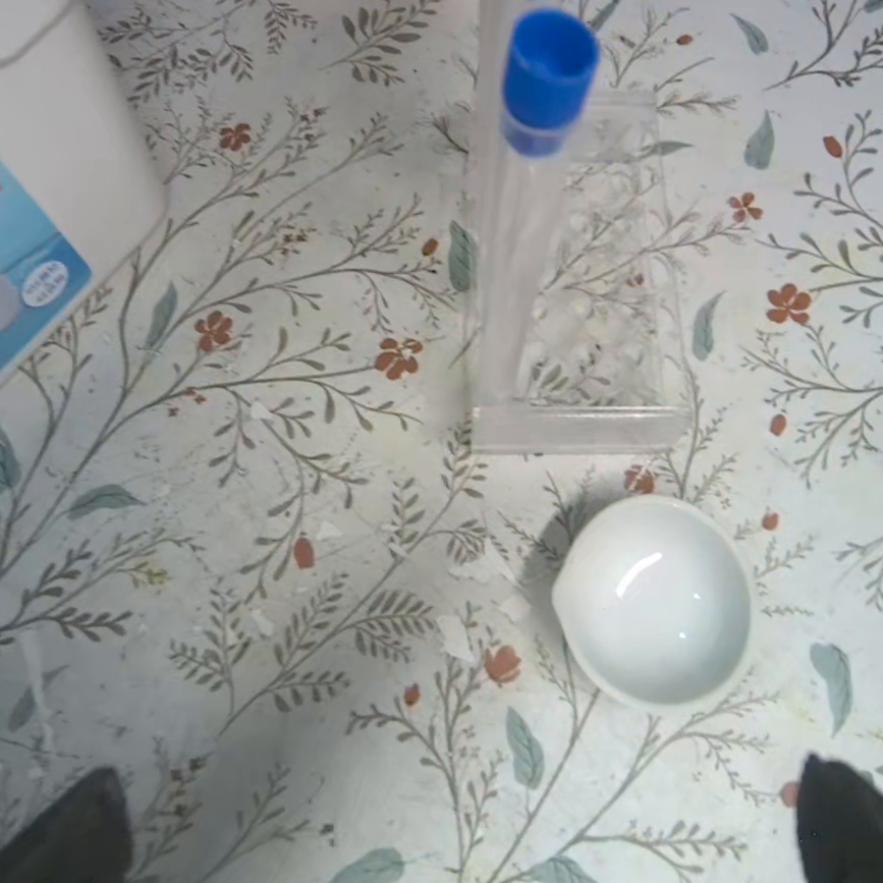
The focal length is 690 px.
From the image, the width of the blue lid at (555, 48) is estimated at 14 millimeters.
The small white dish appears at a camera distance of 239 millimeters.
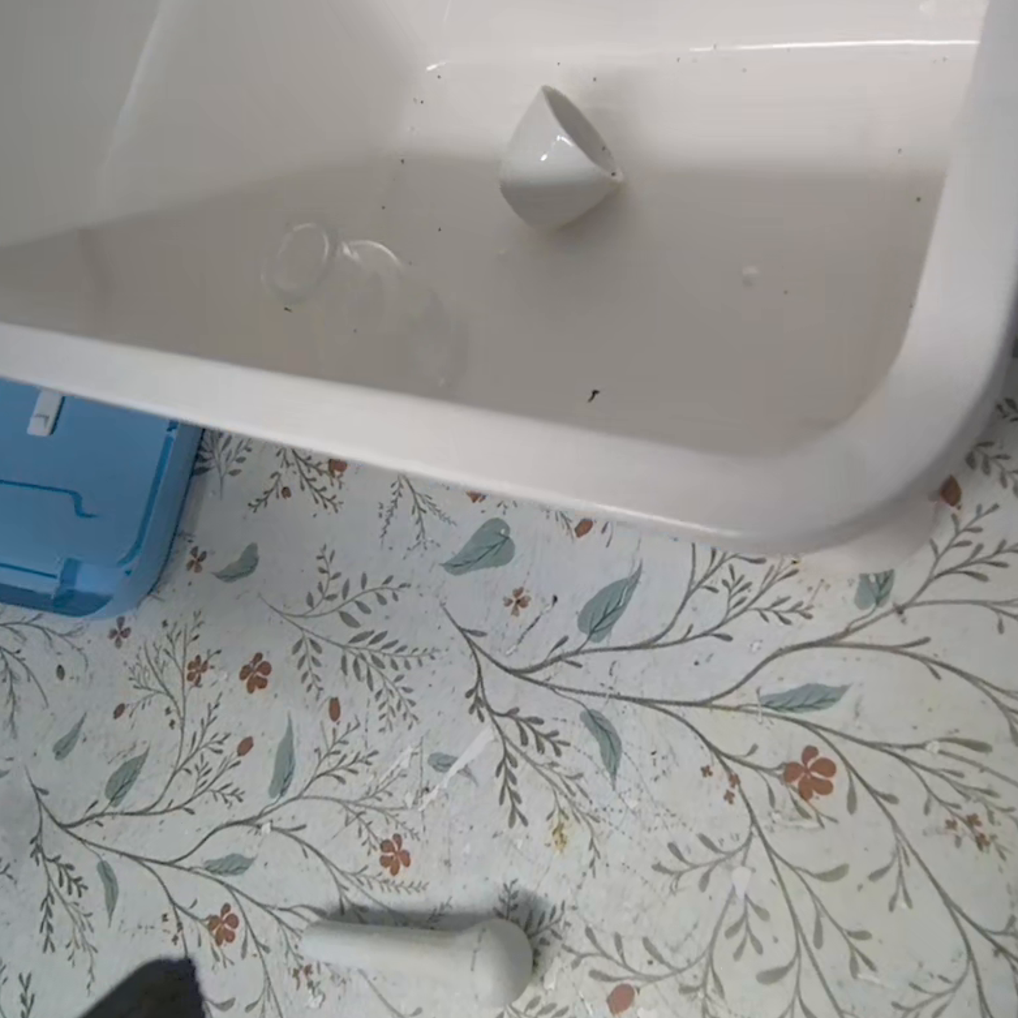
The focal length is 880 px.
From the image, the width of the small white dish at (558, 164) is estimated at 43 millimeters.
The small white dish at (558, 164) appears at a camera distance of 335 millimeters.
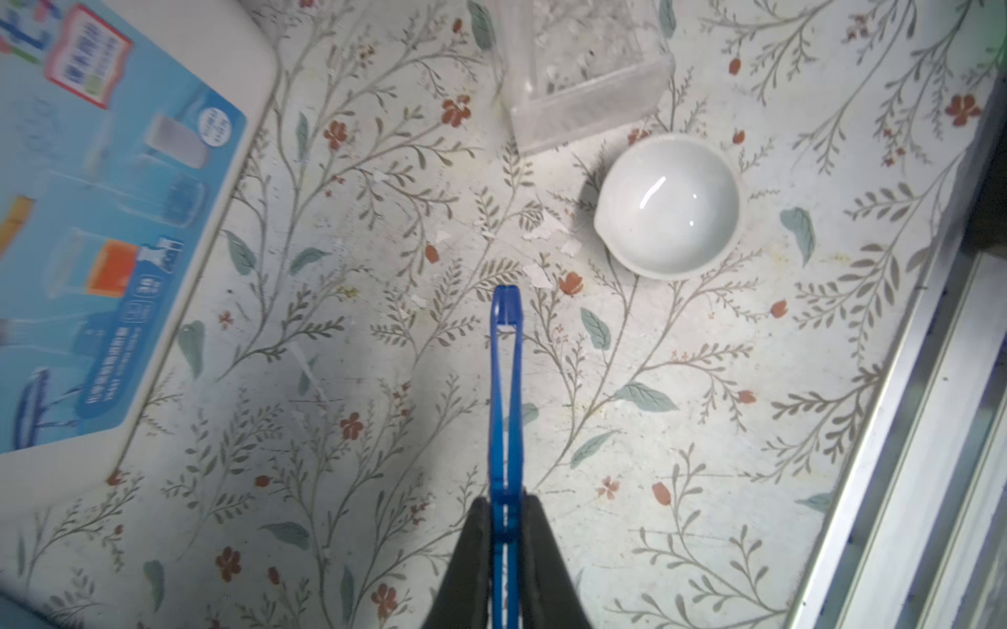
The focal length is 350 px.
The small white dish appears at a camera distance of 181 millimeters.
